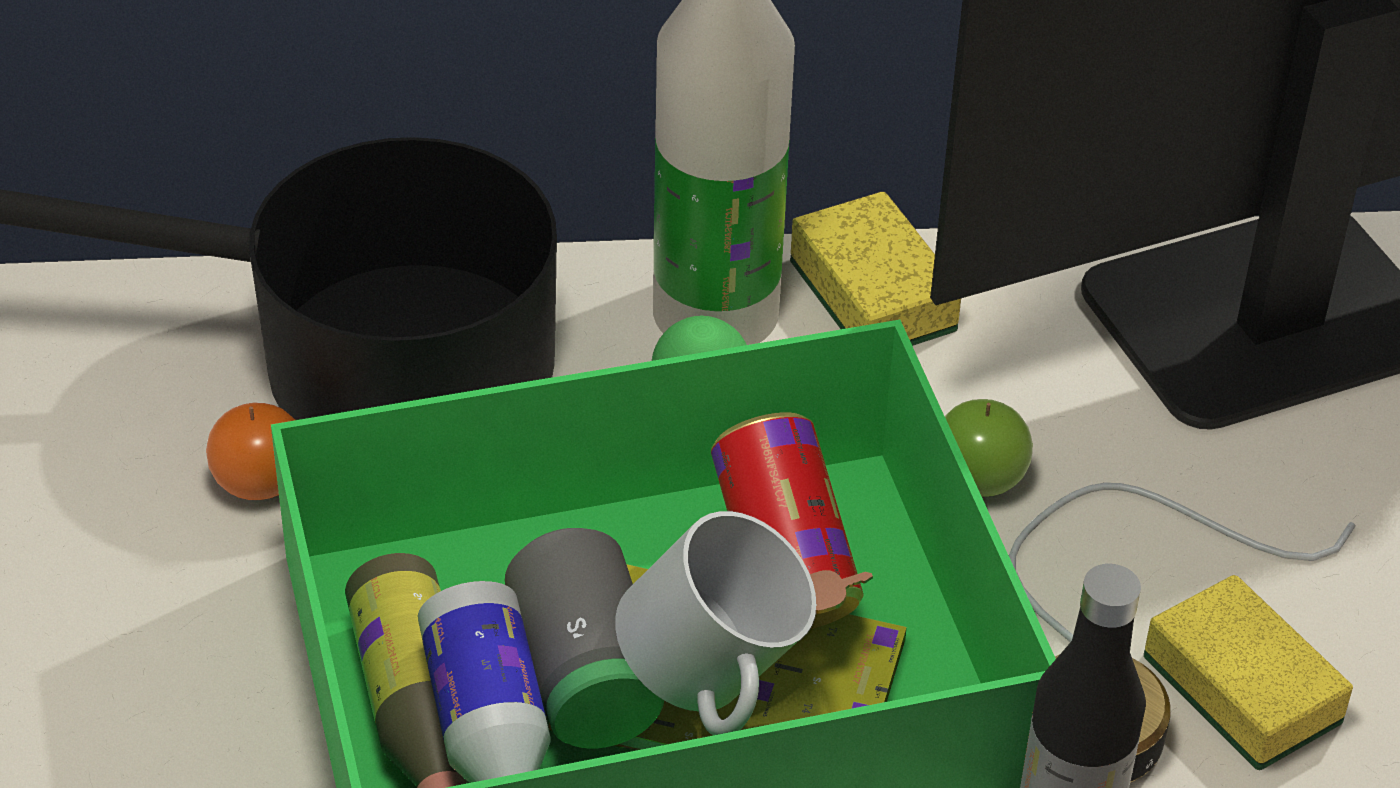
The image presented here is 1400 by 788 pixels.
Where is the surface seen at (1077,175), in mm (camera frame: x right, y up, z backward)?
(239, 138, -1805)

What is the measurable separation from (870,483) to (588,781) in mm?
386

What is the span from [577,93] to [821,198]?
23.6cm

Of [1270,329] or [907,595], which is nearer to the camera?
[907,595]

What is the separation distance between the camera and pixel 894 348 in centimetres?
180.9

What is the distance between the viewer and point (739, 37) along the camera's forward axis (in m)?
1.78

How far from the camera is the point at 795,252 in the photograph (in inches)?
78.91

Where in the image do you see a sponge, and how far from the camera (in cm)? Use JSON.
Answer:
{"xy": [1247, 671], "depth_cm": 171.3}

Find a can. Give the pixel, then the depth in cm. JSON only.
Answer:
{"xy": [787, 493], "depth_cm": 171.8}

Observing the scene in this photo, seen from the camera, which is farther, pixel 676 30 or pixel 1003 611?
pixel 676 30

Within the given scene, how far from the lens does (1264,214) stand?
1896mm

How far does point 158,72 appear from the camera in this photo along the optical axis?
7.320ft

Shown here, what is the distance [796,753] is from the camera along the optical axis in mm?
1584

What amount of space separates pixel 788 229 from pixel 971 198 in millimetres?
629

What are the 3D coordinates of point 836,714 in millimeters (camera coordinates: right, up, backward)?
(75, -177, -1574)

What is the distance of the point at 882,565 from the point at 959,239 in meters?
0.21

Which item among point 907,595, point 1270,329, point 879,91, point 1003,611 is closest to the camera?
point 1003,611

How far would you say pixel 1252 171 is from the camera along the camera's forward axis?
6.142 feet

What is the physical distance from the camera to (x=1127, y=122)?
1.79m
